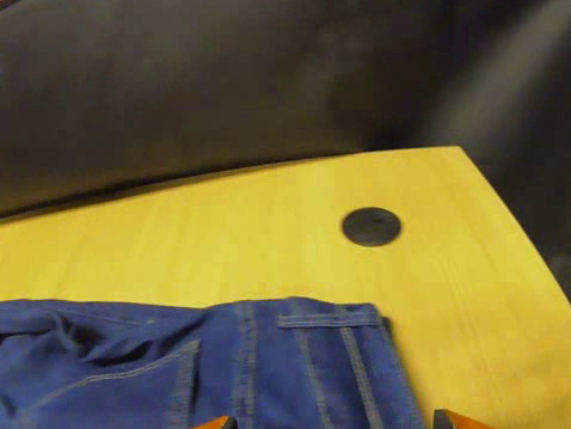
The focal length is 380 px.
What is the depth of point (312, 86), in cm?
37.1
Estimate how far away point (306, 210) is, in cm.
36.7
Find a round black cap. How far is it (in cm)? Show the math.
Location: (370, 226)
Endpoints: (342, 227), (401, 227)
Span in pixels = 401 − 342 = 59 px
Actual span ≈ 5.3 cm
Distance from the camera = focal length × actual span / span in pixels = 380 × 5.3 / 59 = 34.1 cm
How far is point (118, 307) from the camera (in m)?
0.275
